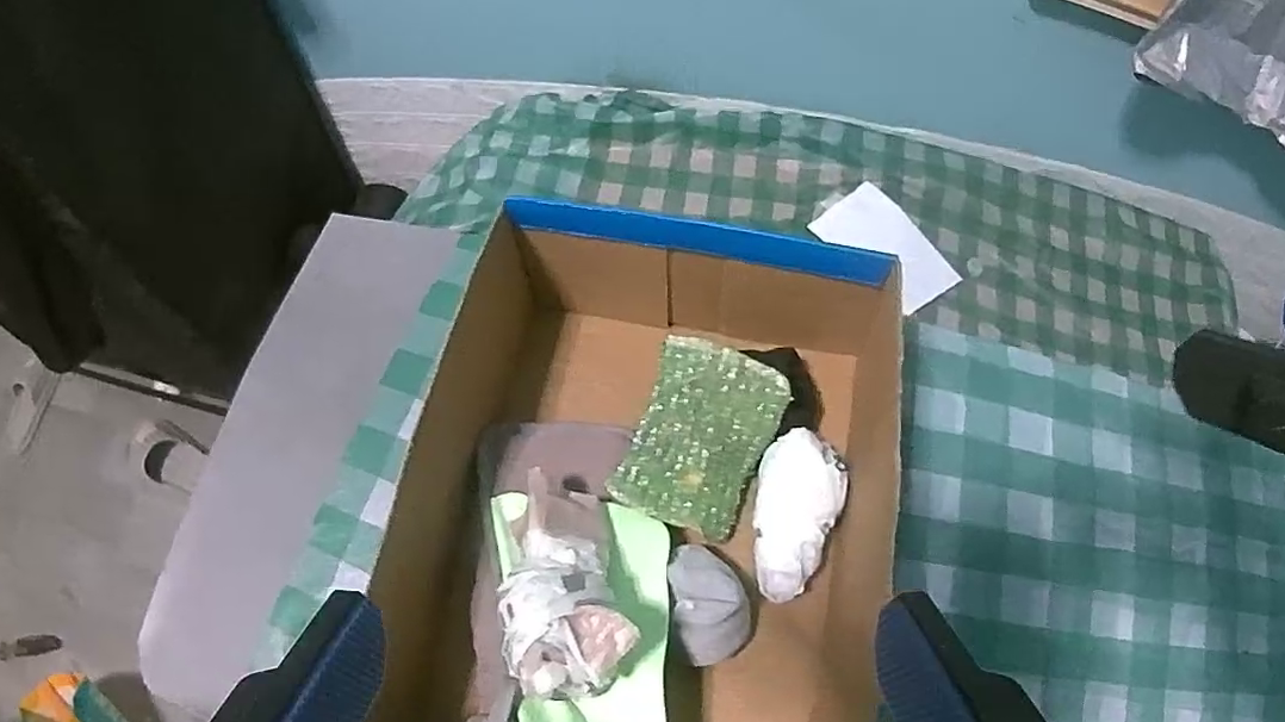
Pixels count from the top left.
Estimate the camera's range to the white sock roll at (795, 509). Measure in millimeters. 389 millimeters.
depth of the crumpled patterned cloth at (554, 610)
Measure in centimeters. 31.8 centimeters.
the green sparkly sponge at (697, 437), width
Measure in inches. 2.9 inches.
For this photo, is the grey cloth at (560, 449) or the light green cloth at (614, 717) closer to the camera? The light green cloth.
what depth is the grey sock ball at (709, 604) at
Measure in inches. 14.4 inches.
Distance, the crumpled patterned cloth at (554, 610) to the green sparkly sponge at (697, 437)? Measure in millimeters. 142 millimeters.
